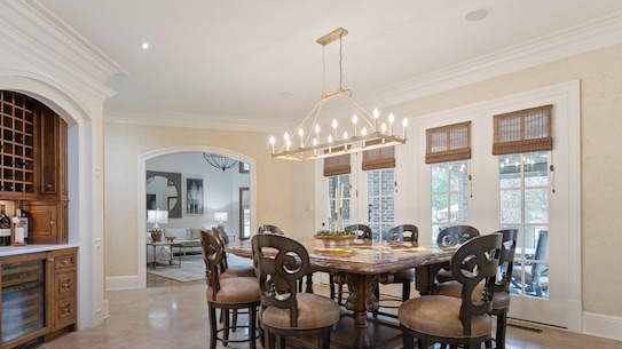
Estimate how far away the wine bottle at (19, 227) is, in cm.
326.5
